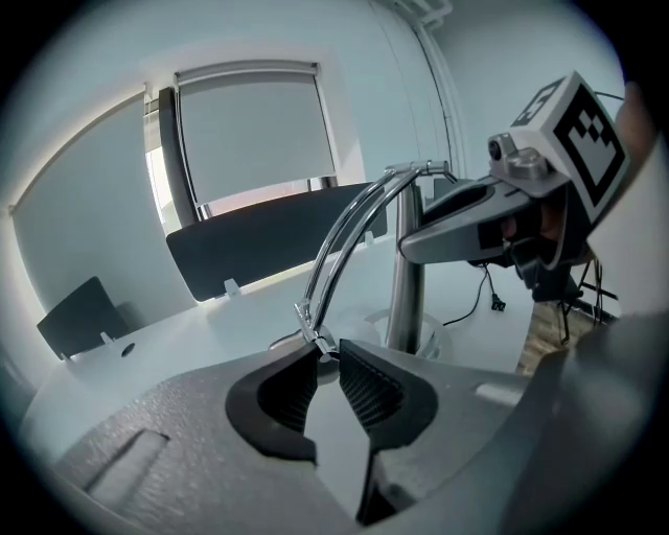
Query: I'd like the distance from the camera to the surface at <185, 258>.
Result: It's roughly 0.364 m from the lens.
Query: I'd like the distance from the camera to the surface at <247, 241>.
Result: It's roughly 0.447 m from the lens.
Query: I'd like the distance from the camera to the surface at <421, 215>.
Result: It's roughly 0.131 m from the lens.
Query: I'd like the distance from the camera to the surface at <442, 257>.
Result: It's roughly 0.102 m from the lens.
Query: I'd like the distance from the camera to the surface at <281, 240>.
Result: It's roughly 0.498 m from the lens.
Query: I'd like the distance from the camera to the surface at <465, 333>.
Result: It's roughly 0.212 m from the lens.
